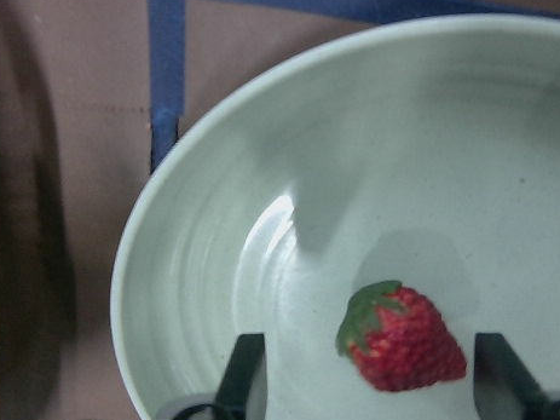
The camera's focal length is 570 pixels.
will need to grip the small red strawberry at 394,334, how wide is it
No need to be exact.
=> Best guess: 3 cm.
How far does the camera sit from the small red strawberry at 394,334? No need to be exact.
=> It's 17 cm away.
